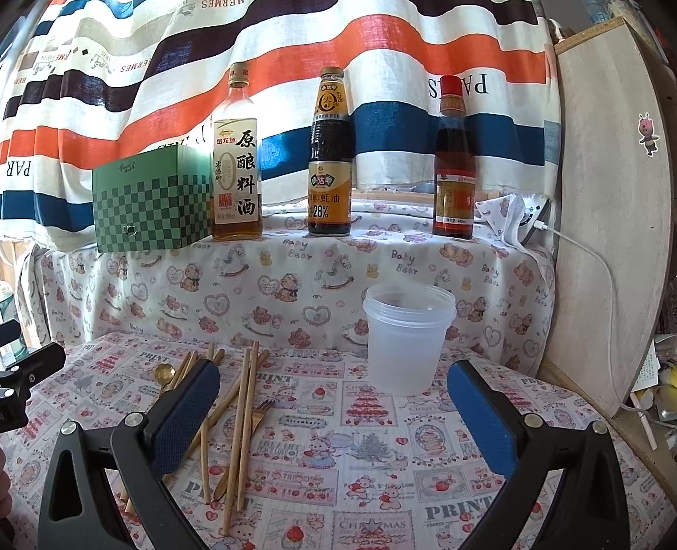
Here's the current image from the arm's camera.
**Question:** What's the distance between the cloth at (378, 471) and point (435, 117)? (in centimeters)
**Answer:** 44.4 cm

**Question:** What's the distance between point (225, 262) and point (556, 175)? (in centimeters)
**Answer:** 48.6 cm

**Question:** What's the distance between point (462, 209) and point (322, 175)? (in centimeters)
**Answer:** 19.9 cm

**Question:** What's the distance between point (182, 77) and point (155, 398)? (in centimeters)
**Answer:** 46.9 cm

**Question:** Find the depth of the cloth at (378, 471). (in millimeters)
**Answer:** 173 mm

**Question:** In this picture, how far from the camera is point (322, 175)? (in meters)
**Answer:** 0.337 m

